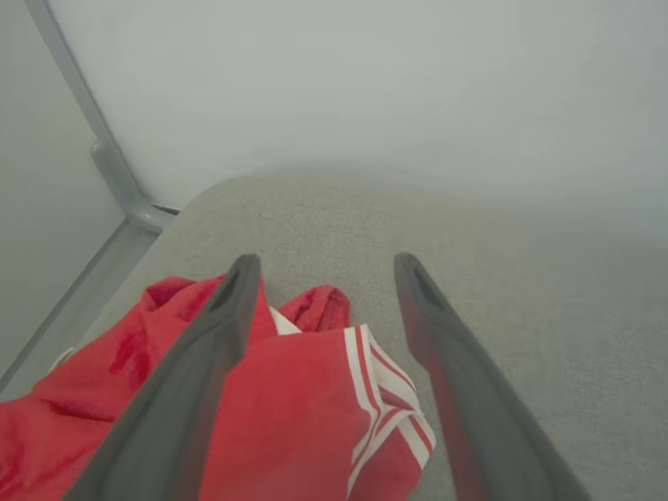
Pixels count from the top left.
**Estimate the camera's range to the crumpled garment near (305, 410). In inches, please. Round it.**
Close to 6in.

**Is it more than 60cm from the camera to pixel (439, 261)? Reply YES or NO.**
NO

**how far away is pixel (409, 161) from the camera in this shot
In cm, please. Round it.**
Close to 49cm.

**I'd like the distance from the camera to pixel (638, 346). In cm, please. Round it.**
It's about 25cm away.

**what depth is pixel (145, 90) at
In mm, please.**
Roughly 550mm.

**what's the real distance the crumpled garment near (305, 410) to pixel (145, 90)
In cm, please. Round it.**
That's roughly 60cm.

